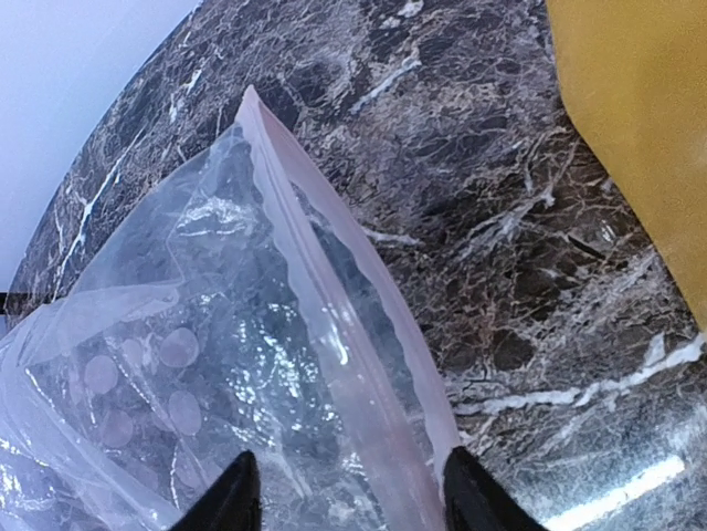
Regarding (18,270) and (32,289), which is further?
(18,270)

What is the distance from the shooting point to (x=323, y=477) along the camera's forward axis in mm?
163

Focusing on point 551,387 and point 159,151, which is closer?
point 551,387

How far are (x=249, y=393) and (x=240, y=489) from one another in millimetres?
111

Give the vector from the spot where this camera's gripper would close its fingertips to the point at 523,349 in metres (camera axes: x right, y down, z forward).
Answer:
(0.066, -0.023, 0.039)

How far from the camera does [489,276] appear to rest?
0.460 feet

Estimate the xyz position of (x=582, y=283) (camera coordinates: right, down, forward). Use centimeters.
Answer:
(9.0, 0.6, 12.3)

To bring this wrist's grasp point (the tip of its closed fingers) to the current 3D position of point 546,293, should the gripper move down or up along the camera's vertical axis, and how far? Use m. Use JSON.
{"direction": "up", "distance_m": 0.044}

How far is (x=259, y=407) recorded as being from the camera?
180 millimetres

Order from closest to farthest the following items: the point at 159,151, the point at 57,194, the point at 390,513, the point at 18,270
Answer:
the point at 390,513 < the point at 159,151 < the point at 57,194 < the point at 18,270

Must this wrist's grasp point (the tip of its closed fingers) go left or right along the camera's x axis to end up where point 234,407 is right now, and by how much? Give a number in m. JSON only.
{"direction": "left", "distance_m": 0.060}

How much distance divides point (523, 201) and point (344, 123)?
0.092 m

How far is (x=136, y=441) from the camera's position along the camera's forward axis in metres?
0.208

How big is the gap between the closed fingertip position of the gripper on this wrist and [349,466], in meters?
0.075

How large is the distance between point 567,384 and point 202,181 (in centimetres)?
21.3

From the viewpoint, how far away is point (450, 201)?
5.88 inches

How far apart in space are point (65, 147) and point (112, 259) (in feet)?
0.673

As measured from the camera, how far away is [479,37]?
0.147m

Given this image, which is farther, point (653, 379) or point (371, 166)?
point (371, 166)

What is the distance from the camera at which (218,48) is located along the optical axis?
226 millimetres

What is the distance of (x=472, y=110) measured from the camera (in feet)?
0.484

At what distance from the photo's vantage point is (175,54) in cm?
25.2

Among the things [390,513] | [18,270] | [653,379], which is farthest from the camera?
[18,270]

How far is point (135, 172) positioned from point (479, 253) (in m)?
0.250

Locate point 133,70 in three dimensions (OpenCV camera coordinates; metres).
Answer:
(-0.210, -0.195, 0.302)

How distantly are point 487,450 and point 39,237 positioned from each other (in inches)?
19.41

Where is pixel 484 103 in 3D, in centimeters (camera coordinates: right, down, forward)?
(6.0, -7.0, 14.5)
